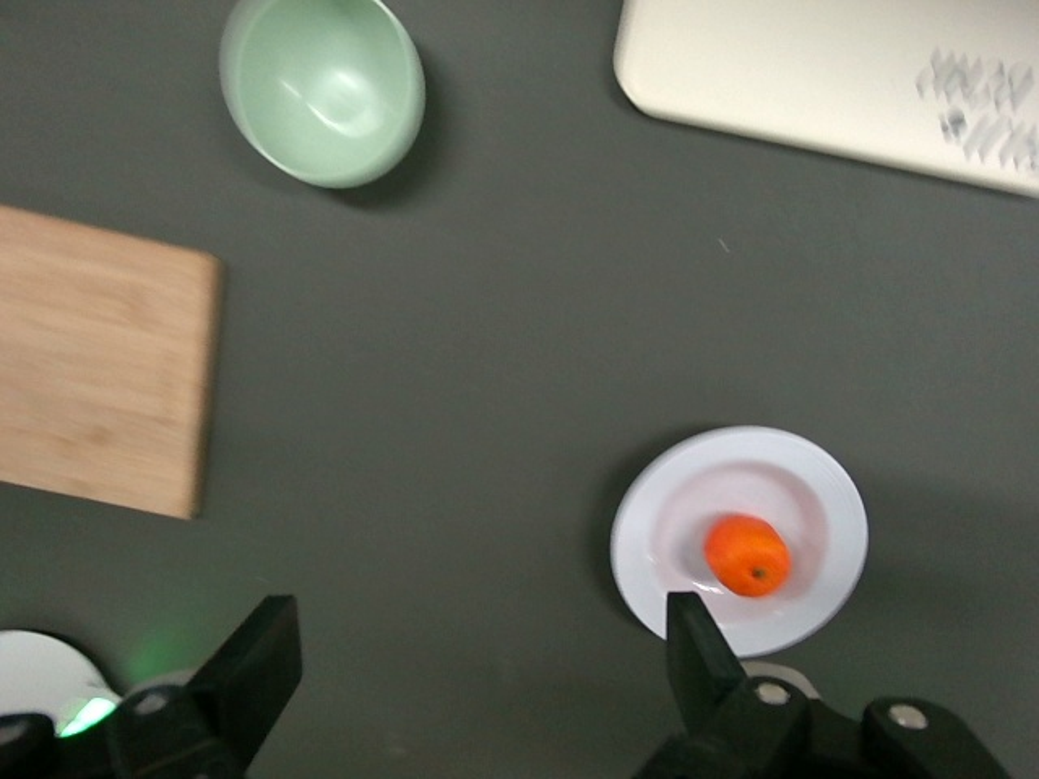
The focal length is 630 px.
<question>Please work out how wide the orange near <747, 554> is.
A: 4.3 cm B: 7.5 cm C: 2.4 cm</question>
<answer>B: 7.5 cm</answer>
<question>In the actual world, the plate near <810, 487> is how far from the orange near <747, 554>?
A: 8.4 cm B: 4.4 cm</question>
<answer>A: 8.4 cm</answer>
